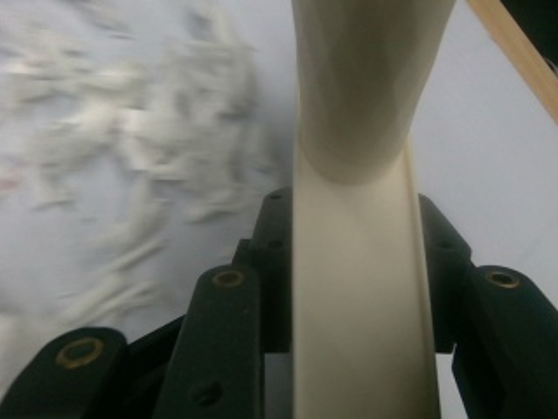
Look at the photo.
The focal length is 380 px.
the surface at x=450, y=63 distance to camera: 23.0 cm
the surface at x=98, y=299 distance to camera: 11.8 cm
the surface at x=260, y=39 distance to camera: 18.0 cm
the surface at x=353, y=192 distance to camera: 8.9 cm
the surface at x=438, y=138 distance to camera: 20.0 cm
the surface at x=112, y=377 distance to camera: 5.7 cm
